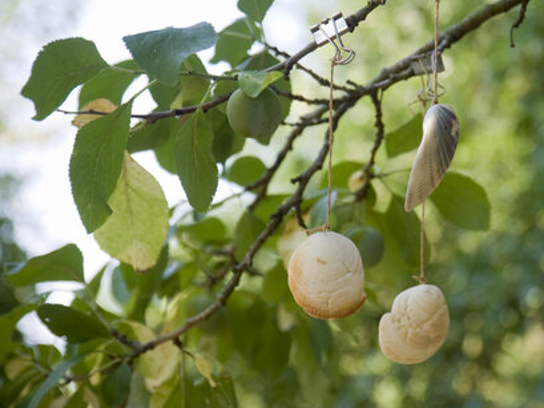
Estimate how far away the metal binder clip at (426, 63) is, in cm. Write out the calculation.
Opposite edges: (410, 66), (443, 62)
Actual size ≈ 2.4 cm
Size in pixels = √((443 − 410)² + (66 − 62)²) = 33 px
Focal length ≈ 670 px
Distance = focal length × actual size ÷ size in pixels = 670 × 2.4 ÷ 33 = 48.7 cm
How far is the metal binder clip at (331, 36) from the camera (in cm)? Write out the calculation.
Opposite edges: (326, 18), (345, 64)
Actual size ≈ 2.9 cm
Size in pixels = √((345 − 326)² + (64 − 18)²) = 50 px
Distance = focal length × actual size ÷ size in pixels = 670 × 2.9 ÷ 50 = 38.9 cm
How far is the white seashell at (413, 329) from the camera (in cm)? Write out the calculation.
Opposite edges: (415, 285), (415, 364)
Actual size ≈ 4.6 cm
Size in pixels = 364 − 285 = 79 px
Distance = focal length × actual size ÷ size in pixels = 670 × 4.6 ÷ 79 = 39.0 cm
